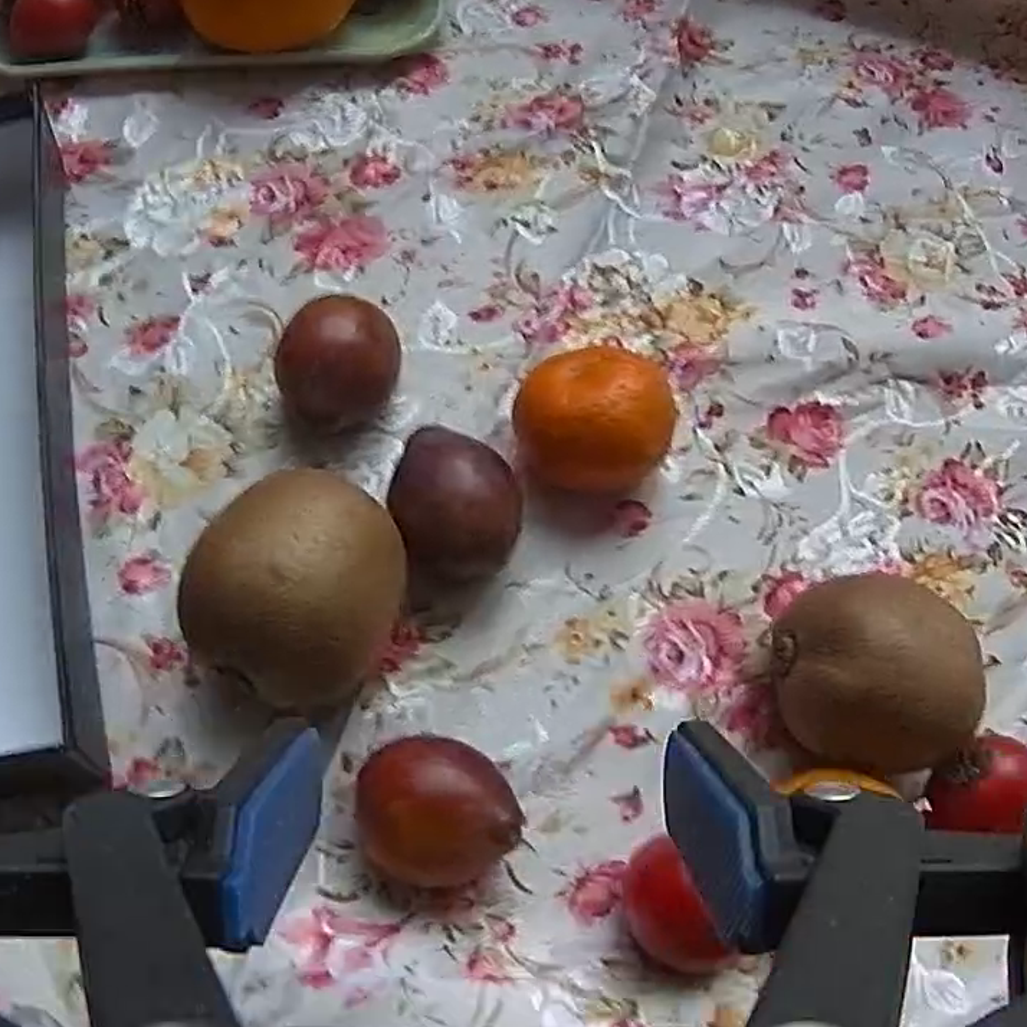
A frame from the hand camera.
true width of the orange at pixel (594, 416): 0.042 m.
the tomato at pixel (666, 916) vs the orange at pixel (594, 416) nearer: The tomato.
the green tray at pixel (402, 26) distance to camera: 0.386 m.
